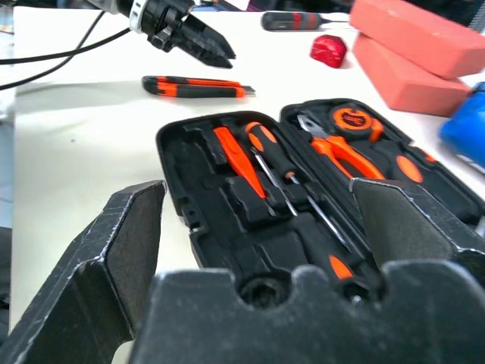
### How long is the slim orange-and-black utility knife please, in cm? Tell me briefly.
Best guess, 15.7 cm.

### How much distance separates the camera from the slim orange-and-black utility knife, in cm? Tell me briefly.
It's roughly 39.8 cm from the lens.

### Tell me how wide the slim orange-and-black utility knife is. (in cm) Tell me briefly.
Just about 2.6 cm.

